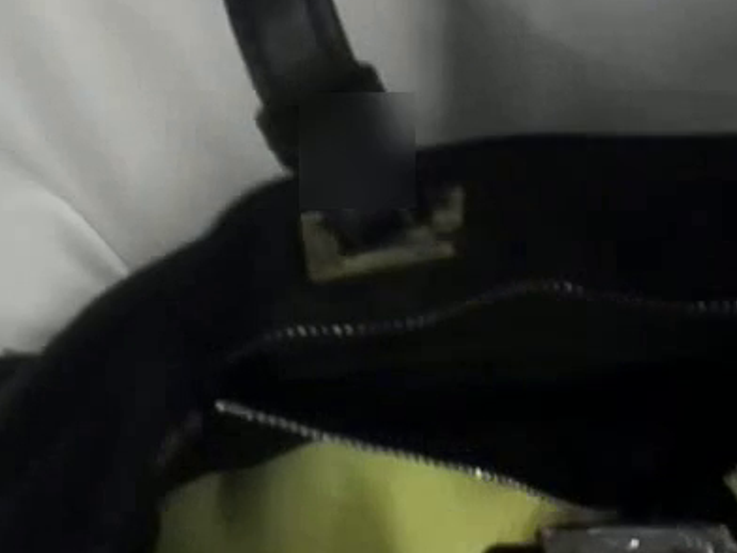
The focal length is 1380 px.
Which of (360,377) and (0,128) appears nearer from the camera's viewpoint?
(360,377)

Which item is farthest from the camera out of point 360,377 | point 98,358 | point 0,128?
point 0,128

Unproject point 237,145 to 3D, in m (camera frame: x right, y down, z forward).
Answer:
(-0.030, -0.030, 0.330)

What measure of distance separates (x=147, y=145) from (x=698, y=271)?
5.89 inches

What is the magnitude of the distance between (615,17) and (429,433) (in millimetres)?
102

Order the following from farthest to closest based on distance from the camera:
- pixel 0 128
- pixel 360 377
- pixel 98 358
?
1. pixel 0 128
2. pixel 360 377
3. pixel 98 358

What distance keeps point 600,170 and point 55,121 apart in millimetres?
168

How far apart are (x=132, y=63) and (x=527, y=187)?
0.466ft

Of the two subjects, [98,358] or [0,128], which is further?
[0,128]

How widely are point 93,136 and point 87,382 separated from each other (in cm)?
13.3

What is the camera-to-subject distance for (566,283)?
0.783ft

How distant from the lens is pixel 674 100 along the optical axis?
1.005 feet

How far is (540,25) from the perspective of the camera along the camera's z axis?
1.007 ft

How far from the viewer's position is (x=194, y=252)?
0.217m

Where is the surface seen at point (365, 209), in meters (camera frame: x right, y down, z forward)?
(0.000, -0.010, 0.211)

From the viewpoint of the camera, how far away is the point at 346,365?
256mm

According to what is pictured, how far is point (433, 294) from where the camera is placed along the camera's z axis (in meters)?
0.240

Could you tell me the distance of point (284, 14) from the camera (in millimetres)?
203

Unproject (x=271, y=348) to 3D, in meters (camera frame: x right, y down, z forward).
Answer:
(-0.017, 0.013, 0.247)

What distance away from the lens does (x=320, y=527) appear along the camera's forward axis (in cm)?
32.5

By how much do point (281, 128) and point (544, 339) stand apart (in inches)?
2.91

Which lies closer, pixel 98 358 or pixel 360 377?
pixel 98 358

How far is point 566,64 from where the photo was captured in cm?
30.9
